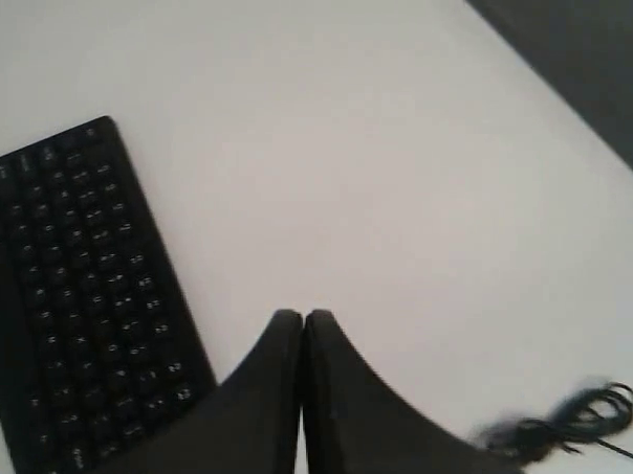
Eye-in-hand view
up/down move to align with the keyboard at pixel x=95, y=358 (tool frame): down by 13.3 centimetres
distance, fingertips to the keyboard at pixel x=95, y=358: 28.0 centimetres
